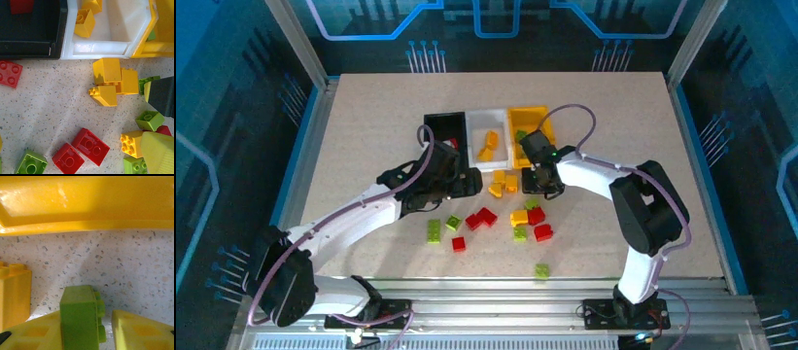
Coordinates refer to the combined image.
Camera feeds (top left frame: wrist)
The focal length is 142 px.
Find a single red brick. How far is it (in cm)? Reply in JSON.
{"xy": [6, 74], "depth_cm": 18.3}
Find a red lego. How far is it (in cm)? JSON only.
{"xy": [21, 5], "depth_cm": 19.5}
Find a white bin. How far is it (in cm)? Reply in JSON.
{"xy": [101, 47], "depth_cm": 20.5}
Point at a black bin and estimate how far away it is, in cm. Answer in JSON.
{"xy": [10, 47], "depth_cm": 16.8}
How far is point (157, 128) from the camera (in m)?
0.23
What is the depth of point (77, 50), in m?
0.20
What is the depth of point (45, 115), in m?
0.21
